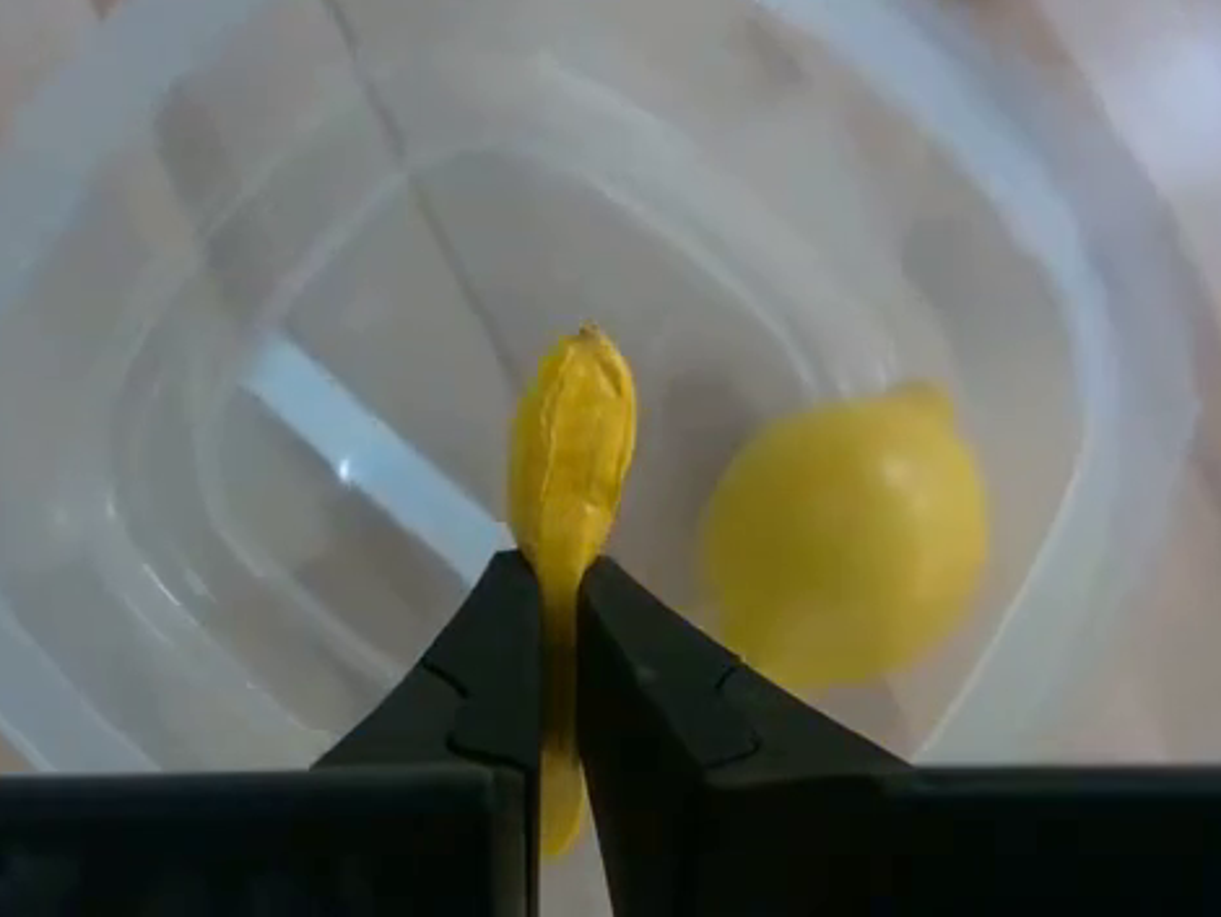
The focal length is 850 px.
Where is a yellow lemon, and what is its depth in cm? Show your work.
Pixel: (845, 513)
Edges: (709, 585), (984, 498)
Apparent span = √((984 − 709)² + (585 − 498)²) = 288 px
Actual span ≈ 5.0 cm
Depth = focal length × actual span ÷ apparent span = 850 × 5.0 ÷ 288 = 14.8 cm
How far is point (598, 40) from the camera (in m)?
0.180
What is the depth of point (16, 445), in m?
0.165
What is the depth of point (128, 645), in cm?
16.3
